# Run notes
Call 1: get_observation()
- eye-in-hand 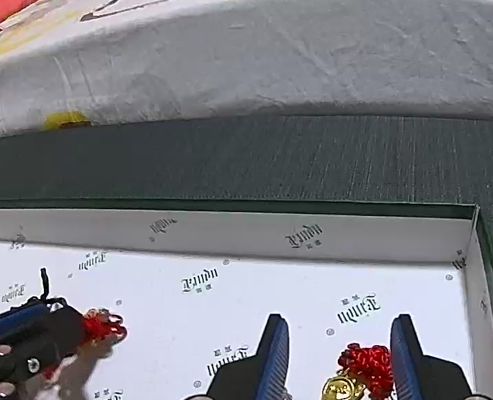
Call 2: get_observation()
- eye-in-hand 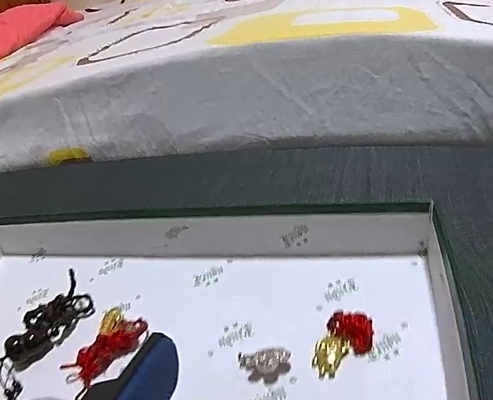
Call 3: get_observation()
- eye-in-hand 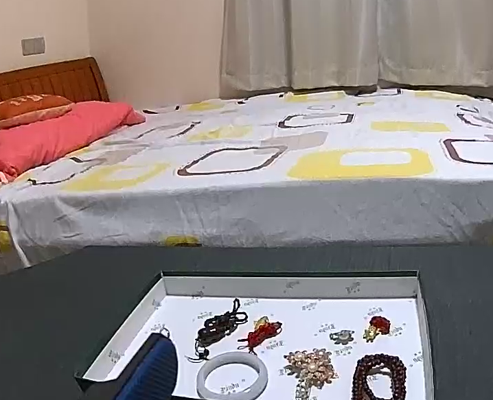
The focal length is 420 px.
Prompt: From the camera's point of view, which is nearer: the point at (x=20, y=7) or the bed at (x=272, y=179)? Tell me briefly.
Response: It's the bed at (x=272, y=179).

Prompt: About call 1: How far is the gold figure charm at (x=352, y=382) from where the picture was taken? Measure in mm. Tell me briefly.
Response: Somewhere near 143 mm.

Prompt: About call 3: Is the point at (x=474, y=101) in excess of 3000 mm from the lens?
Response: no

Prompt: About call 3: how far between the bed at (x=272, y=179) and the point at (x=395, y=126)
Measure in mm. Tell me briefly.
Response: About 520 mm apart.

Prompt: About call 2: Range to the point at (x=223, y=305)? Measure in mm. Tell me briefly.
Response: The depth is 221 mm.

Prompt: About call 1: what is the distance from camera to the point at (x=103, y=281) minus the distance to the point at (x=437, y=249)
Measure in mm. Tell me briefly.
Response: It's 46 mm deeper.

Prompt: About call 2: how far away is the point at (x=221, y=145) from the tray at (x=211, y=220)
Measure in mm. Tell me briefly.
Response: That's roughly 215 mm.

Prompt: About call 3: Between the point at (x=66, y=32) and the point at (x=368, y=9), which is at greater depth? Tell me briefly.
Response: It would be the point at (x=66, y=32).

